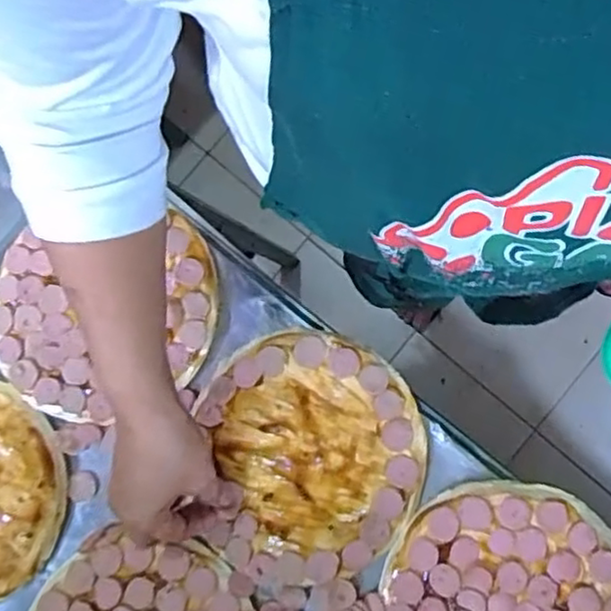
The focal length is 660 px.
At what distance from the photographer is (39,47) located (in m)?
0.311

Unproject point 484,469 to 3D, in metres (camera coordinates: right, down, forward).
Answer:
(0.153, 0.136, 0.555)

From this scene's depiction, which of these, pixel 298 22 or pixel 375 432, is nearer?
pixel 298 22

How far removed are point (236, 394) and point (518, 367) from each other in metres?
0.873

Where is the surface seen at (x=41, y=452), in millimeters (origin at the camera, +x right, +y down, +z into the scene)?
(-220, 122, 627)

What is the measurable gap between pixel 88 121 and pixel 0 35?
3.17 inches

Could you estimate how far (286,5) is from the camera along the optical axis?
0.651 ft

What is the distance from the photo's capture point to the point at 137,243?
0.454 metres

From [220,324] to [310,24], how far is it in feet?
1.427

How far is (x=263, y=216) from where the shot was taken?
1.450 m

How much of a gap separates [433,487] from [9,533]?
1.184 feet

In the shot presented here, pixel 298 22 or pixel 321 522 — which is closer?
pixel 298 22

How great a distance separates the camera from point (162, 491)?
0.502 metres

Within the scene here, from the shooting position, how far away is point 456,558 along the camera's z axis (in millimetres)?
526

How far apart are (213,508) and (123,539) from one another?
0.309 feet

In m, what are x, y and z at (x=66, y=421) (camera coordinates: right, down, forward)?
(-0.201, 0.097, 0.628)

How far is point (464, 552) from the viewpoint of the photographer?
0.524 meters

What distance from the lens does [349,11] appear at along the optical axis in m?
0.192

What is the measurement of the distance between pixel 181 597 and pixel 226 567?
0.041 meters

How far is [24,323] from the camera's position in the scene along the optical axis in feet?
2.063

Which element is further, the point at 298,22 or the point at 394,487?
the point at 394,487
